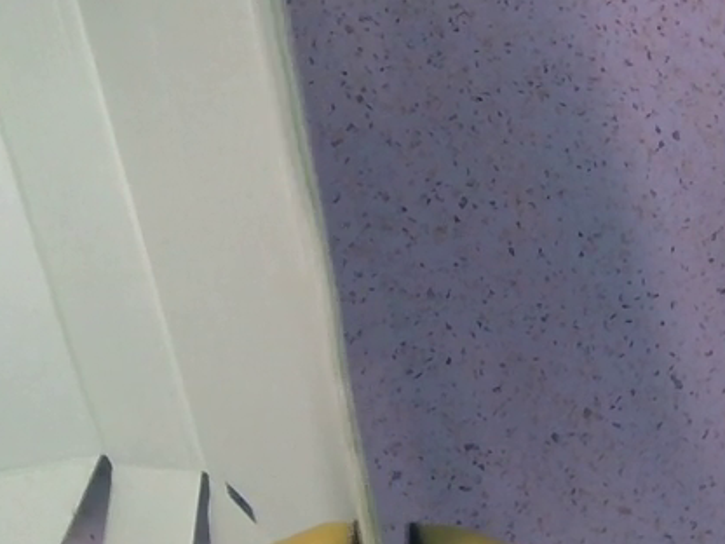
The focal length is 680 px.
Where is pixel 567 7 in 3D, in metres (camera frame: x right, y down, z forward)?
(0.089, -0.115, 0.299)

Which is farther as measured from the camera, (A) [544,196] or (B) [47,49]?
(A) [544,196]

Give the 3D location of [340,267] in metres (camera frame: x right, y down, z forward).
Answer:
(-0.008, -0.001, 0.266)

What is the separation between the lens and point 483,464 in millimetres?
267

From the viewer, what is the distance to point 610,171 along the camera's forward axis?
293 millimetres

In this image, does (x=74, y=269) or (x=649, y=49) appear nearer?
(x=74, y=269)

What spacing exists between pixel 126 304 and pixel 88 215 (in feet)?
0.10

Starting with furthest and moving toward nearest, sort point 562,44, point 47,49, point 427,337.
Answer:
point 562,44
point 427,337
point 47,49

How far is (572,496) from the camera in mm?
272

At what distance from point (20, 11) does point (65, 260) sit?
0.07m

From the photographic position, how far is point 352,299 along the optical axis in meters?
0.27

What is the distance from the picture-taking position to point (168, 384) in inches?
8.03

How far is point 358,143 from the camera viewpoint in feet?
0.90

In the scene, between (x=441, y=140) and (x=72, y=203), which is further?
(x=441, y=140)

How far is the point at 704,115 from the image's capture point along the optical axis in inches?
12.04

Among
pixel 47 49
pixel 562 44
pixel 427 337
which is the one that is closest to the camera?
pixel 47 49

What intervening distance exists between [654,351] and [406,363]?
0.358ft

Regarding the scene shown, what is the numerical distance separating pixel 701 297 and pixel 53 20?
10.54 inches

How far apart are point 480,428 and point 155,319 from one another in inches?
5.34

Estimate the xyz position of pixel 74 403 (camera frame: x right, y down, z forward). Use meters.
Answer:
(-0.094, 0.043, 0.223)

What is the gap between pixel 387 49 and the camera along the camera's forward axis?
28.1 centimetres

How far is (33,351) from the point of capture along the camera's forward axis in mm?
221

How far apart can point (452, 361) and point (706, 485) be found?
0.413 feet
